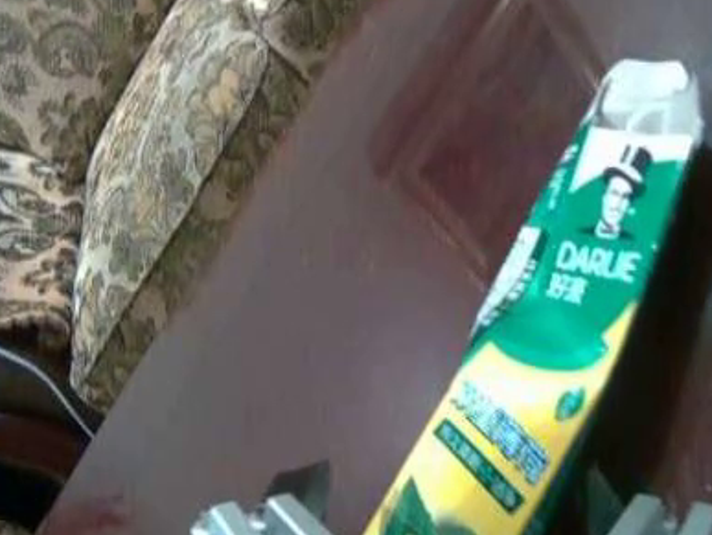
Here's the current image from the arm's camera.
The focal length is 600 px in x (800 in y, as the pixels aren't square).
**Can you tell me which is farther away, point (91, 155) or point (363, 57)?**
point (91, 155)

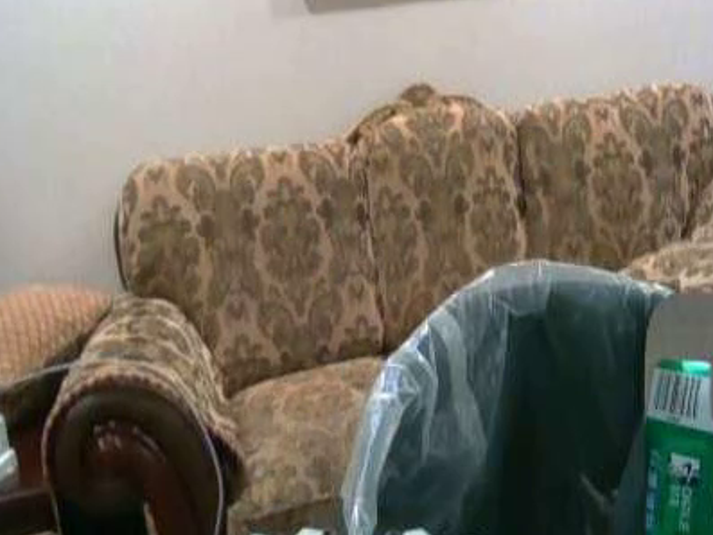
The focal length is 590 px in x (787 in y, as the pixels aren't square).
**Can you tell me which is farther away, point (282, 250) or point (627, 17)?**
point (627, 17)

